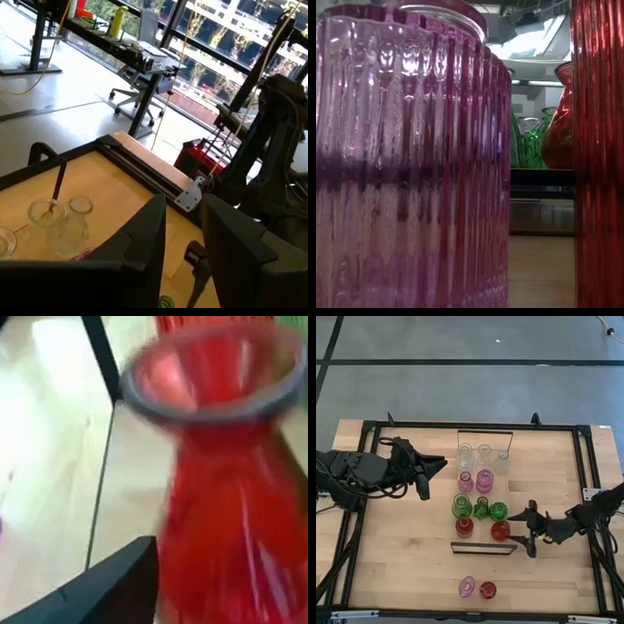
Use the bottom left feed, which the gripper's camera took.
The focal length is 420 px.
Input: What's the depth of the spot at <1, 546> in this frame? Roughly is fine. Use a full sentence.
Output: The camera sees the spot at <1, 546> at a depth of 27 cm.
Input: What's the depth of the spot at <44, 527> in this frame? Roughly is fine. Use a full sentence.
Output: The camera sees the spot at <44, 527> at a depth of 28 cm.
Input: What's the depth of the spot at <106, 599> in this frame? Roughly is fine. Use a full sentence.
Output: The camera sees the spot at <106, 599> at a depth of 7 cm.
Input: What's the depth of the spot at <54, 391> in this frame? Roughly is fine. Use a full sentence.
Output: The camera sees the spot at <54, 391> at a depth of 41 cm.
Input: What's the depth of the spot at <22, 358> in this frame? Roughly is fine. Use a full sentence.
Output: The camera sees the spot at <22, 358> at a depth of 49 cm.
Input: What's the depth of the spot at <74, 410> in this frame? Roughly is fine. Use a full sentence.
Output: The camera sees the spot at <74, 410> at a depth of 38 cm.
